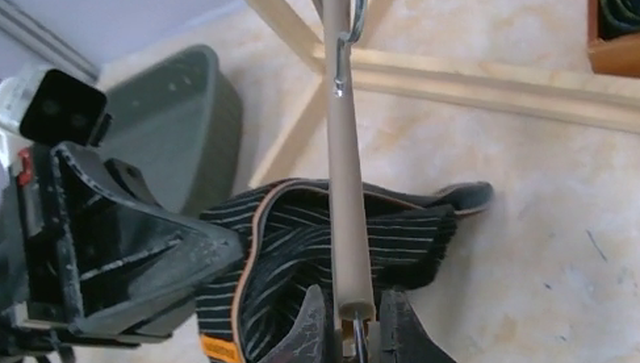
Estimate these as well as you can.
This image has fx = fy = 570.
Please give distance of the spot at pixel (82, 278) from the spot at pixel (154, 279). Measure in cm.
About 3.3 cm.

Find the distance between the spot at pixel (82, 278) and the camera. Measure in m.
About 0.267 m.

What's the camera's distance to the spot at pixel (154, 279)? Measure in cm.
About 26.3 cm.

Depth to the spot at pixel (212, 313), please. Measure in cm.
About 25.5 cm.

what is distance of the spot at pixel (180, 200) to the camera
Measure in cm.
About 51.2 cm.

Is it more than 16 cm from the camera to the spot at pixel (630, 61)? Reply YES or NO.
YES.

